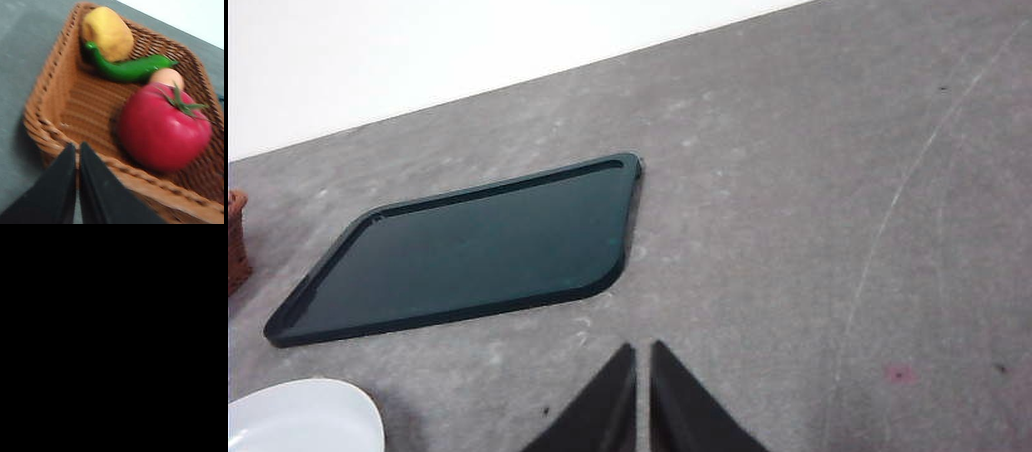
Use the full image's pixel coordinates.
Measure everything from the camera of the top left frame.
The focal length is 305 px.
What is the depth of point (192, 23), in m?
0.748
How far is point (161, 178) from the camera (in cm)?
29.5
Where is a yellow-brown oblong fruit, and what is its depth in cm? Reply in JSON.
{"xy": [107, 33], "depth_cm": 35.7}
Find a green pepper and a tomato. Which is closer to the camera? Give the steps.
Green pepper: at (130, 67), depth: about 39.3 cm
Tomato: at (163, 126), depth: about 25.2 cm
Depths: 25.2 < 39.3
Answer: tomato
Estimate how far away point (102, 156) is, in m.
0.206
